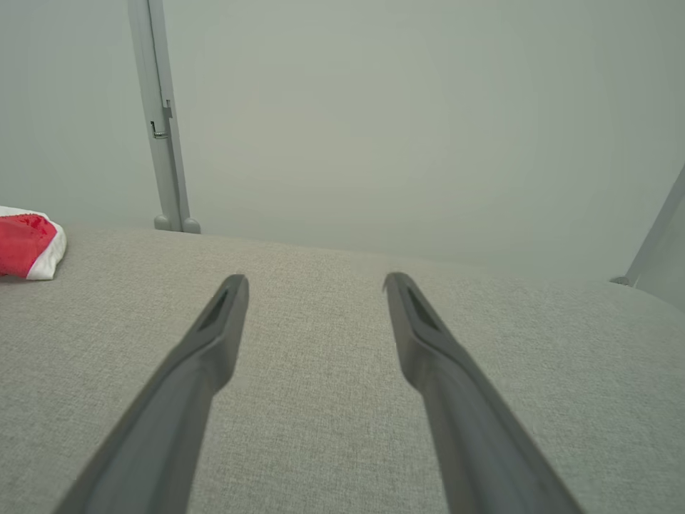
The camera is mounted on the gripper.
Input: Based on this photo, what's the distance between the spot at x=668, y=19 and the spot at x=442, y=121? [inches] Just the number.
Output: 12.7
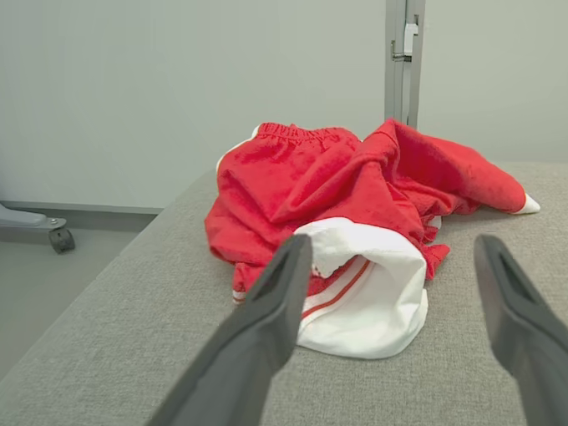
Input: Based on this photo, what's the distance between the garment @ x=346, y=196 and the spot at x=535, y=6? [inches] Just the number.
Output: 22.9
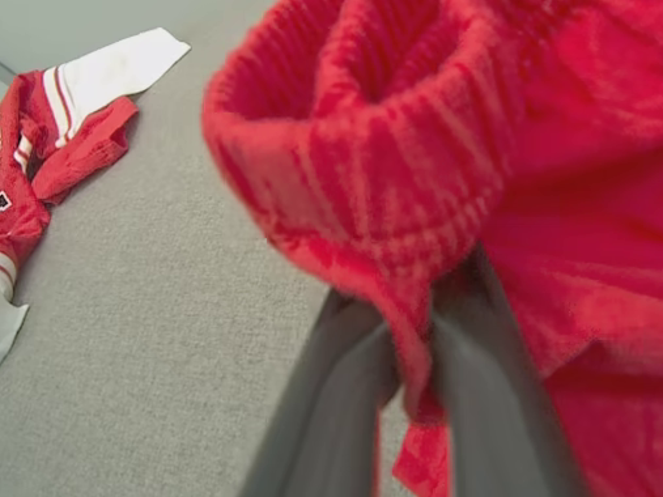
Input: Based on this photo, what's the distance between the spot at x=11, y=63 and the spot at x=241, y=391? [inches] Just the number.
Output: 49.1
